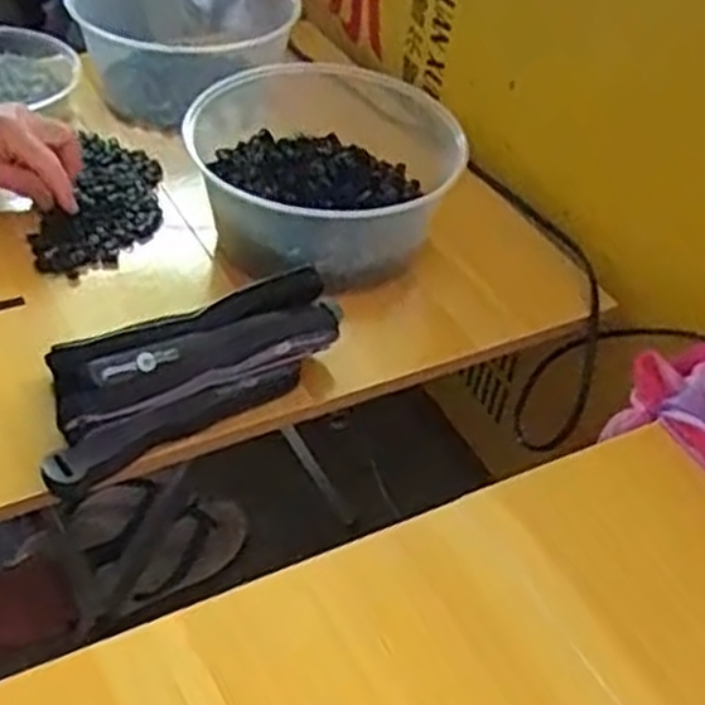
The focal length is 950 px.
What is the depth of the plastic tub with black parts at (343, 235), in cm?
83.3
